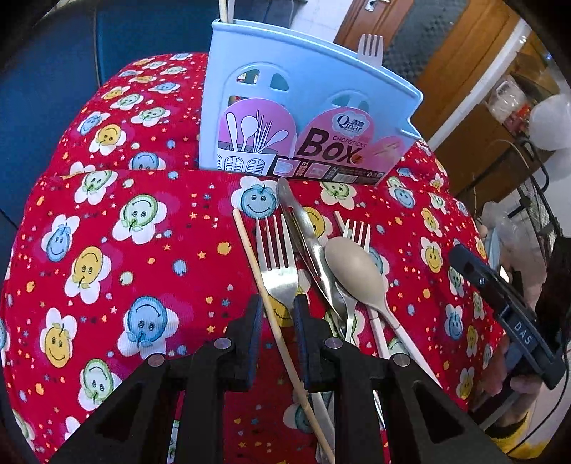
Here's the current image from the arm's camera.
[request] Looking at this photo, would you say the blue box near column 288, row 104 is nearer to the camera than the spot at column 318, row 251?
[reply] Yes
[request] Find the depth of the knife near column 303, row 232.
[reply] Approximately 6.0 in.
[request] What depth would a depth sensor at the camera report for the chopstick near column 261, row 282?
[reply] Depth: 5.3 in.
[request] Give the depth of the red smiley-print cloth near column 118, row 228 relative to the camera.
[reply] The red smiley-print cloth near column 118, row 228 sits about 4.7 in away.
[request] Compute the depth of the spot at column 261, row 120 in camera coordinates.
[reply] That's 4.8 in.
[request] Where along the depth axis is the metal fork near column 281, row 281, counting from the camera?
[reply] Maybe 5.4 in.
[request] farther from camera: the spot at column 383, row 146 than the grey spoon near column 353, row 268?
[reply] Yes
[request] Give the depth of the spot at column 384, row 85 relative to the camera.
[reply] Estimated at 4.1 in.
